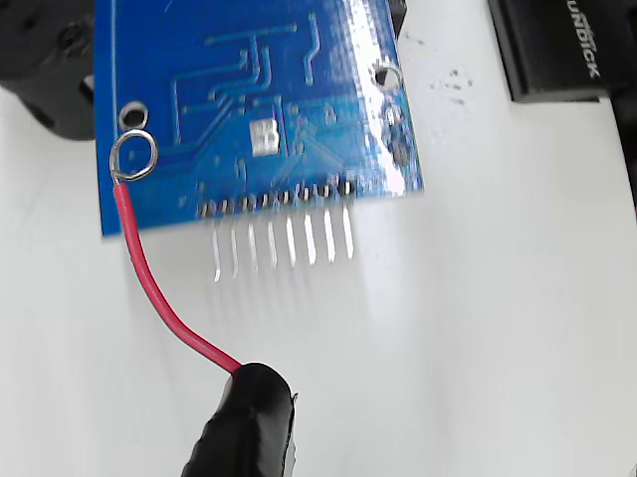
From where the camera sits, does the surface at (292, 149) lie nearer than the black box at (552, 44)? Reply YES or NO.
YES

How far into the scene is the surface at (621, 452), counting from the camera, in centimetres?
It's 25.0 cm away.

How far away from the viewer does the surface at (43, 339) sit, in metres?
0.251 m, roughly.

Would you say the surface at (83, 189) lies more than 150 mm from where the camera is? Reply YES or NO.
YES

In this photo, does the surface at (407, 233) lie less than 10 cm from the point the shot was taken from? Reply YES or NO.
NO

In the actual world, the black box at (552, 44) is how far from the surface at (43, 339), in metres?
The distance is about 0.243 m.

